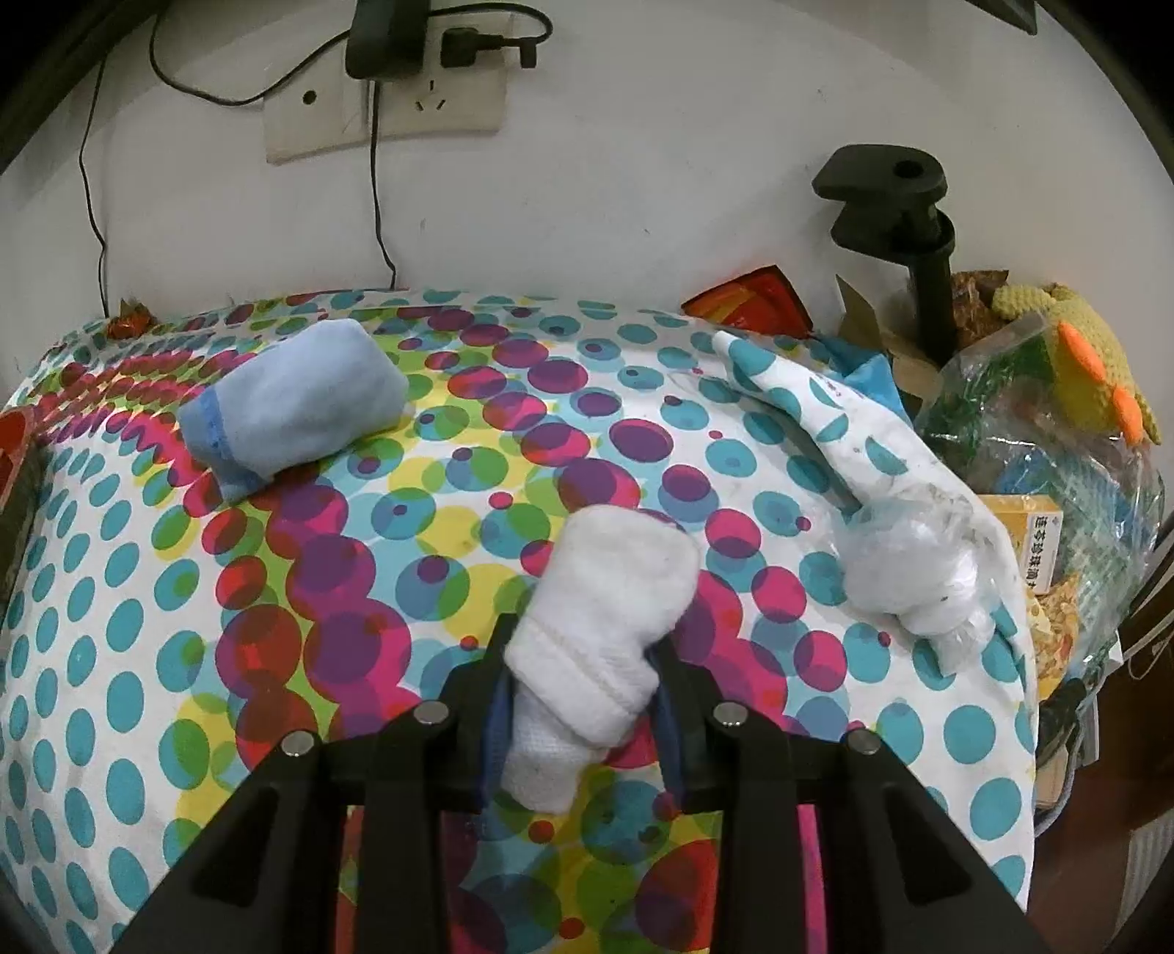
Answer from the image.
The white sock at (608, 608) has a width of 3 centimeters.
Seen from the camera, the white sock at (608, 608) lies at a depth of 9 centimeters.
